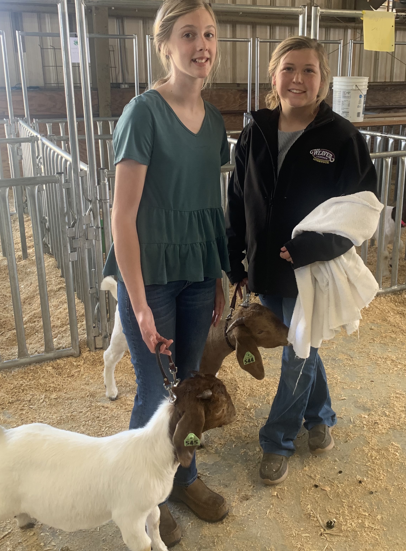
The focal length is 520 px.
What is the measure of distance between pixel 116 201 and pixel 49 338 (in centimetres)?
210

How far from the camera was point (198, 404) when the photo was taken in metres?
1.71

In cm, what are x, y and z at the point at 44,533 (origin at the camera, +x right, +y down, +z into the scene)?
(-65, 106, 214)

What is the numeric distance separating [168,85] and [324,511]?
1856 millimetres

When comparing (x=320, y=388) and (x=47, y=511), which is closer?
(x=47, y=511)

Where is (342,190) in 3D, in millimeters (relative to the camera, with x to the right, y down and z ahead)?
(549, -335, 2053)

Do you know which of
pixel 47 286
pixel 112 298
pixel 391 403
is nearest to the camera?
pixel 391 403

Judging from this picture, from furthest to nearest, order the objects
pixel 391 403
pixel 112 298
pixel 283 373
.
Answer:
pixel 112 298 → pixel 391 403 → pixel 283 373

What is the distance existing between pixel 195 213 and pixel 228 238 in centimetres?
57

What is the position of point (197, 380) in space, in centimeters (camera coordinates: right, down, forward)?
(-2, 36, 178)

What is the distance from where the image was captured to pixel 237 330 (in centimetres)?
222

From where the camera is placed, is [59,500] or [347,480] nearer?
[59,500]

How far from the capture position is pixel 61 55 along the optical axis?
7579mm

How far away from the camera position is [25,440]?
191 cm

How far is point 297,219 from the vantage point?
216 cm

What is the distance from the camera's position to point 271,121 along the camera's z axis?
2.18m

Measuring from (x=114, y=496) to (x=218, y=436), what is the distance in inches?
42.0

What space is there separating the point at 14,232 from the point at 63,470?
465 cm

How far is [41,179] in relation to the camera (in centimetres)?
327

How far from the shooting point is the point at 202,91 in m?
8.63

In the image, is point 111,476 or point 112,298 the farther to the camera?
point 112,298

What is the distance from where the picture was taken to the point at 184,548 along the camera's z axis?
2.07 metres

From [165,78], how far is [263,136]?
1.66ft
